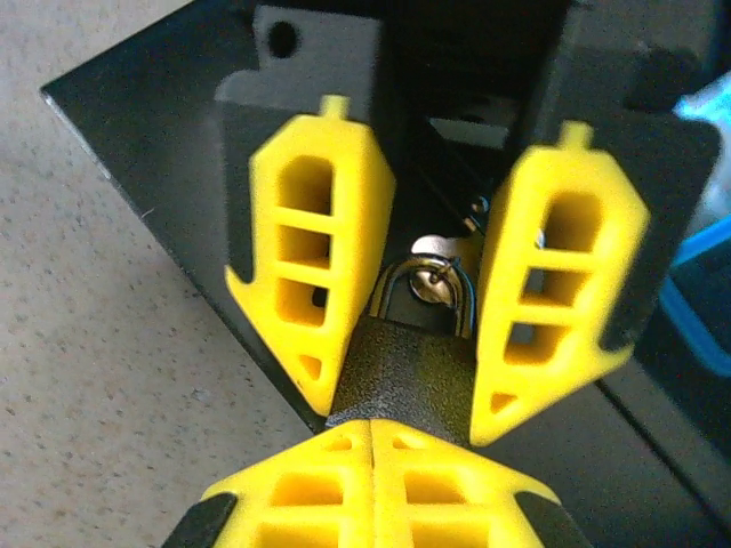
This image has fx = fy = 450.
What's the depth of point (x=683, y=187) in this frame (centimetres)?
Point (x=683, y=187) lies at roughly 6.8 centimetres from the camera.

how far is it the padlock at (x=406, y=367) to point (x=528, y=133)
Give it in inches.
The vector from the padlock at (x=406, y=367) to point (x=528, y=133) has a length of 1.9 inches.

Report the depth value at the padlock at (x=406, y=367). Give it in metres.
The z-distance from the camera to the padlock at (x=406, y=367) is 0.092 metres.

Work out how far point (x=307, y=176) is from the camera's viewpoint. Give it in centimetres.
The camera sees point (x=307, y=176) at a depth of 8.1 centimetres.

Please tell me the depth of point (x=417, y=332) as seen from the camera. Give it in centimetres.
The distance from the camera to point (x=417, y=332) is 9.4 centimetres.

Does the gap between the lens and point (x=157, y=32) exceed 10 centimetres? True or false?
true

